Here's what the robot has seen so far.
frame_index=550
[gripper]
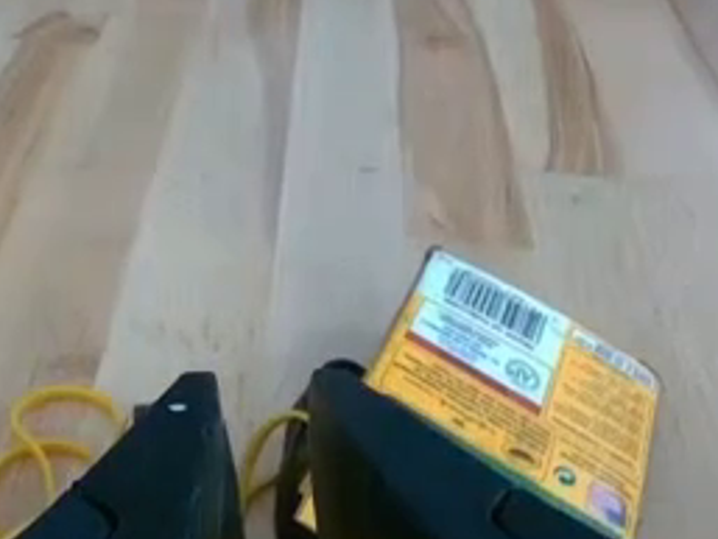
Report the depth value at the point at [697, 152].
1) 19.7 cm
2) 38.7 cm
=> 2
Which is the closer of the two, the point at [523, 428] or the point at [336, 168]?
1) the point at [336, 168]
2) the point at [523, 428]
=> 2
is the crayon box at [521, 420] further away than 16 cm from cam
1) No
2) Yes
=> 2
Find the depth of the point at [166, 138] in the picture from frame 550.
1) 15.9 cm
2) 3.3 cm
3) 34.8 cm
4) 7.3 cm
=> 3
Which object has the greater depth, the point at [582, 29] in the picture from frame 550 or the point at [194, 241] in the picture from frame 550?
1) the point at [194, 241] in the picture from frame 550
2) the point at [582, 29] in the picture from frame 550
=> 2
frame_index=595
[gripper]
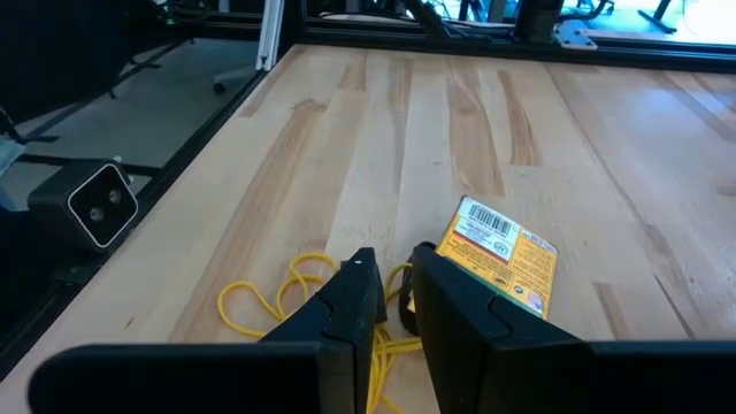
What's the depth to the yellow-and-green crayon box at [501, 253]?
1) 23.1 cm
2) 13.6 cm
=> 1
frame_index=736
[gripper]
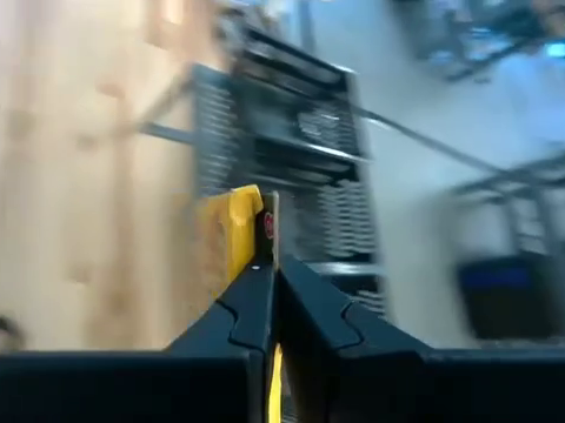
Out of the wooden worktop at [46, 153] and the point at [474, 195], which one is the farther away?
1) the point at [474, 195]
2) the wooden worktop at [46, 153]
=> 1
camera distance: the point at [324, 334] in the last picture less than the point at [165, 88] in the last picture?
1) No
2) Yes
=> 2
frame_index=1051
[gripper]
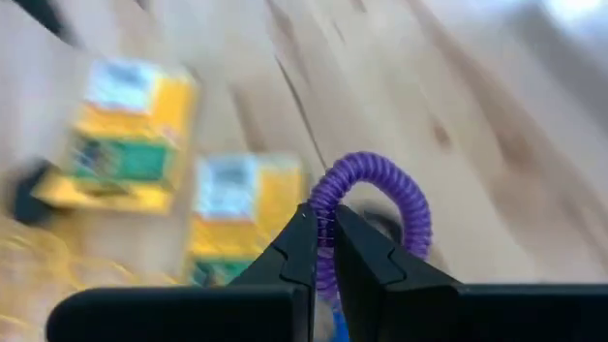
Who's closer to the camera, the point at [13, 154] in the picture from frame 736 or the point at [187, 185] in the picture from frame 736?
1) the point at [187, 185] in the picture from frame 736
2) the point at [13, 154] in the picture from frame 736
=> 2
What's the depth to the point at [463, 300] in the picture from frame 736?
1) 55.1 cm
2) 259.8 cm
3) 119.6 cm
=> 2
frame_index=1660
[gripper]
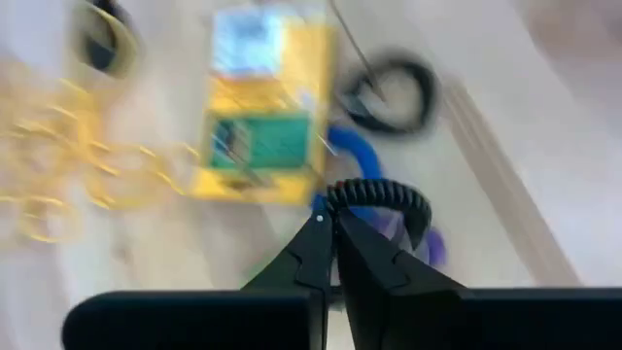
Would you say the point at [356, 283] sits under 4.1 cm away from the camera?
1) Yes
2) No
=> 2
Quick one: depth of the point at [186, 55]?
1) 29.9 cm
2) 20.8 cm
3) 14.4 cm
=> 2
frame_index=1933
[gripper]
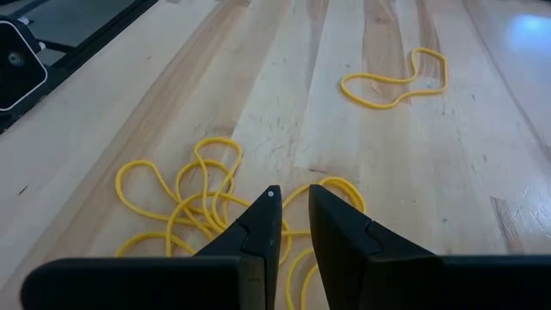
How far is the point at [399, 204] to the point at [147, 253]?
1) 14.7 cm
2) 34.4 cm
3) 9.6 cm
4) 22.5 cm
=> 1
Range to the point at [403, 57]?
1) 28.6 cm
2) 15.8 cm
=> 1
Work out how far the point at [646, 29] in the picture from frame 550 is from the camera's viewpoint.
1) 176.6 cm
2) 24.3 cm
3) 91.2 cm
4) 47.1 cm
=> 4
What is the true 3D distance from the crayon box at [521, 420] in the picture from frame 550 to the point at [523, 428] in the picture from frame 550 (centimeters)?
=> 0.3 cm.
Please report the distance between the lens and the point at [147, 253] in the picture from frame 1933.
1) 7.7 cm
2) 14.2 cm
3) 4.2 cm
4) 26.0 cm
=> 2
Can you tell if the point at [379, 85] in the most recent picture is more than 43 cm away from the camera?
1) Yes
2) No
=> 2
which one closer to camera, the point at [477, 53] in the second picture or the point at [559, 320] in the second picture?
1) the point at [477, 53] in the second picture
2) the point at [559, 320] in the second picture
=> 2
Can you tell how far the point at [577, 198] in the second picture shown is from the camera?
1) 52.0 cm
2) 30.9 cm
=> 2
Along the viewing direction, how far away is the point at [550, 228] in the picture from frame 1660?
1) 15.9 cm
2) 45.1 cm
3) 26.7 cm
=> 1
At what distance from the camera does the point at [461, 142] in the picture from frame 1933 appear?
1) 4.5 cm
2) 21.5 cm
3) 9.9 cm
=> 2
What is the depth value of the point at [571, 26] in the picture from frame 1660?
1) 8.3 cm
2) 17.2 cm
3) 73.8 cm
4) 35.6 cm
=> 2
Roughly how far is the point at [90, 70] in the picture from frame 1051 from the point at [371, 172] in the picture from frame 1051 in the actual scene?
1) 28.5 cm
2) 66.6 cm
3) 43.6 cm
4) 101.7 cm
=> 1
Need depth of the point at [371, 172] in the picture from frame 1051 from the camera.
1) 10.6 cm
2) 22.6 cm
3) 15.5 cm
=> 1
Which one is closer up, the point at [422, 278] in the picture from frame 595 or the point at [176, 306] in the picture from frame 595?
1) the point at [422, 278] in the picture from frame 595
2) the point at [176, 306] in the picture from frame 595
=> 1
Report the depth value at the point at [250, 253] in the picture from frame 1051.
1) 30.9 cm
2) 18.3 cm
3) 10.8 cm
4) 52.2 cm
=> 2
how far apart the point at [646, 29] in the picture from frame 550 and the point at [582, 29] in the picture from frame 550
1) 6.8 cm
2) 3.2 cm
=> 2
